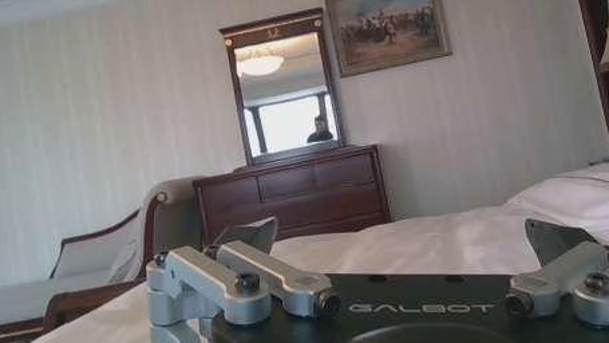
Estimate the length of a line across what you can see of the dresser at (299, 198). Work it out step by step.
True span ≈ 109.4 cm
Endpoints: (202, 218), (383, 182)
Span in pixels = √((383 - 202)² + (218 - 182)²) = 185 px
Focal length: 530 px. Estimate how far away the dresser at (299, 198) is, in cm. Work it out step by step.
Distance from the camera = focal length × true span / span in pixels = 530 × 109.4 / 185 = 313.4 cm
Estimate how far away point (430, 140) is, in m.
3.50
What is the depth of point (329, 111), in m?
3.50
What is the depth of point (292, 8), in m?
3.59
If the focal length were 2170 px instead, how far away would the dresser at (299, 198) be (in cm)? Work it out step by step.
Distance from the camera = focal length × true span / span in pixels = 2170 × 109.4 / 185 = 1283.2 cm
